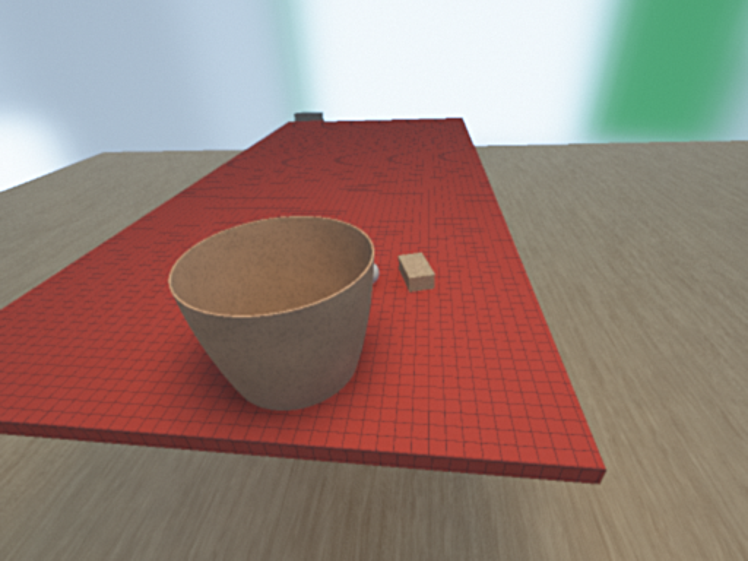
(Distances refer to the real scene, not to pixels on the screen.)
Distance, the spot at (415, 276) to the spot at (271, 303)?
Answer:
about 240 mm
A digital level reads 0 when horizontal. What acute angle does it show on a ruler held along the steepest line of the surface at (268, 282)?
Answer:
about 79 degrees
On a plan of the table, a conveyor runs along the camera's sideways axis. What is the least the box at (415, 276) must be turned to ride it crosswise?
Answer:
about 9 degrees
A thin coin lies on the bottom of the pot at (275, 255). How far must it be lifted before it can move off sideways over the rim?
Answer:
about 160 mm
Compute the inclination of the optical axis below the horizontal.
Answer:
about 33 degrees
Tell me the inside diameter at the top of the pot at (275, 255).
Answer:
about 226 mm
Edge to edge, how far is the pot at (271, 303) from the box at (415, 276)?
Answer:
about 133 mm
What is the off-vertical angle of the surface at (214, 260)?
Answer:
about 6 degrees
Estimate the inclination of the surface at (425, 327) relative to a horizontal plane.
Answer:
about 0 degrees
